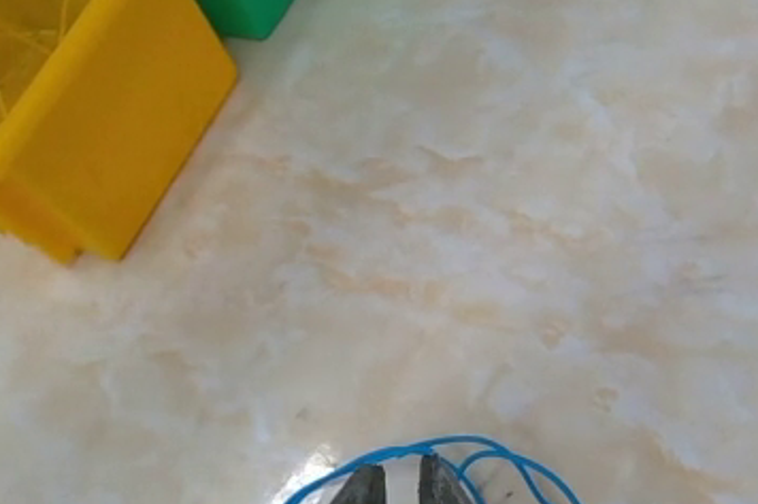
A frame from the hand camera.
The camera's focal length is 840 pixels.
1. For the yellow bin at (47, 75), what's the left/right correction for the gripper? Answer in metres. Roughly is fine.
left 0.12
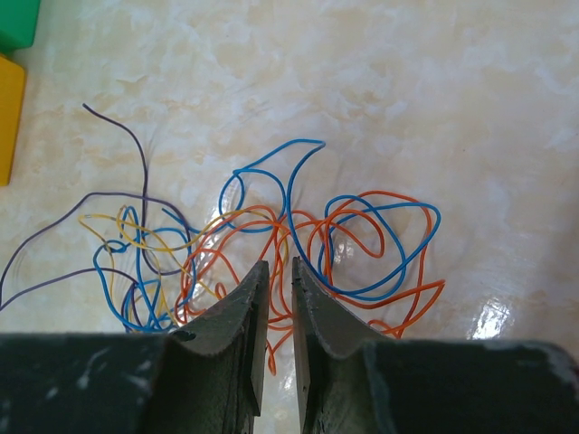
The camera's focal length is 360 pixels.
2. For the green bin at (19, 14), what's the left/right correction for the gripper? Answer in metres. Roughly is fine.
left 0.22
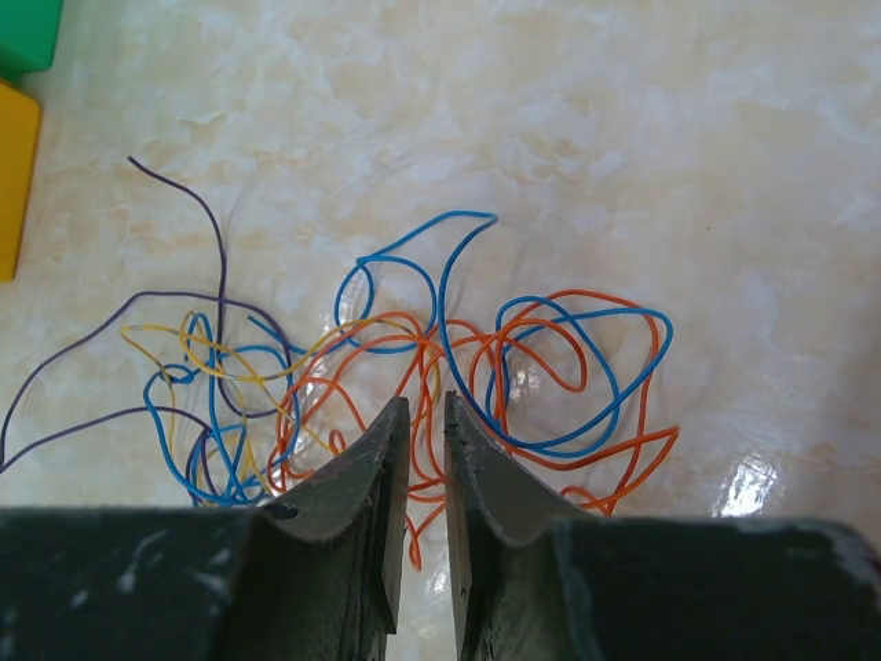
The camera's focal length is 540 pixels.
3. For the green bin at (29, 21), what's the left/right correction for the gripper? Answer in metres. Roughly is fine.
left 0.21
